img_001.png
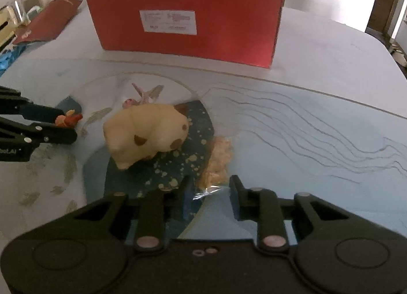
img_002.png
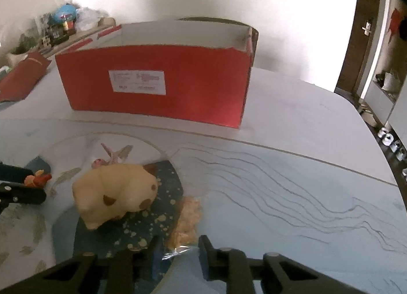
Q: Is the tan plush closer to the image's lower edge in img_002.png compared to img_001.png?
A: Yes.
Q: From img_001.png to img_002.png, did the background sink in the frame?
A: Yes.
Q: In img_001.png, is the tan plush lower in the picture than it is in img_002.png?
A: No.
